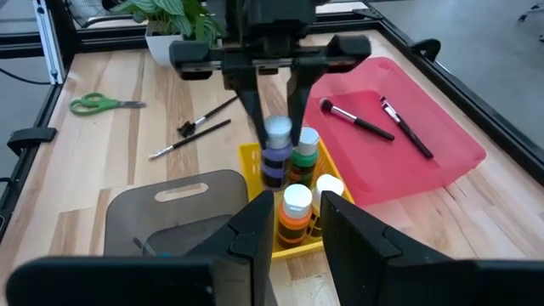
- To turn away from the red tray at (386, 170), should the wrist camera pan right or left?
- left
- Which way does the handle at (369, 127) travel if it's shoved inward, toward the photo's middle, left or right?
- left
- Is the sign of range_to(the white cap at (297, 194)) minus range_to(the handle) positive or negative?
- negative
